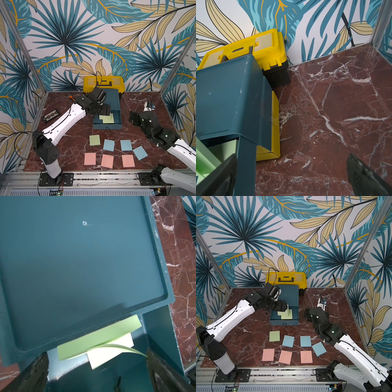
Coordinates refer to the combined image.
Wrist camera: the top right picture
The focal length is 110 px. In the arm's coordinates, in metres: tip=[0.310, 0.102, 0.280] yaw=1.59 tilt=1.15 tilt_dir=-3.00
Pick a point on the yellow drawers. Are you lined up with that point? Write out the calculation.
Yellow drawers: at (275, 127)
Going straight down, the gripper lands at: (316, 181)
Offset right in the picture ~ -0.108 m
Offset up in the picture ~ 0.128 m
Picture right, in the arm's axes = (cos(yaw), sin(yaw)) = (cos(1.59), sin(1.59)) = (-0.019, 1.000)
Picture up, in the arm's axes = (-sin(yaw), cos(yaw)) = (-1.000, -0.019)
Move = offset right * picture right + offset up * picture up = -0.108 * (-0.019, 1.000) + 0.128 * (-1.000, -0.019) = (-0.126, -0.110) m
Goal = tip + move = (0.310, 0.102) + (-0.126, -0.110) = (0.184, -0.008) m
Length of the move = sqrt((-0.126)**2 + (-0.110)**2) = 0.167 m
Lined up (within 0.02 m)? 0.167 >= 0.02, so no
